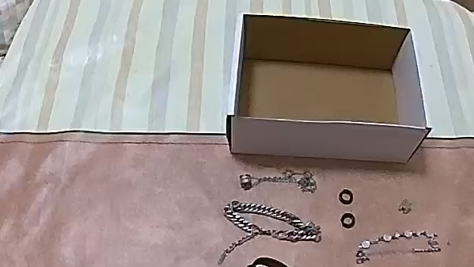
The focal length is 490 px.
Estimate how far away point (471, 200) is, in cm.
45.8
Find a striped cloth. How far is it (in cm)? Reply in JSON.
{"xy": [99, 55], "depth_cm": 51.8}
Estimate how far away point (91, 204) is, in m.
0.44
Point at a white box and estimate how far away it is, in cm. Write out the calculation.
Location: (314, 88)
Opposite edges: (326, 158), (334, 20)
Size in pixels = sqrt((334 - 326)^2 + (158 - 20)^2) = 138 px
Actual size ≈ 13.9 cm
Depth = focal length * actual size / size in pixels = 490 * 13.9 / 138 = 49.4 cm
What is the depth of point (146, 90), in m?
0.50
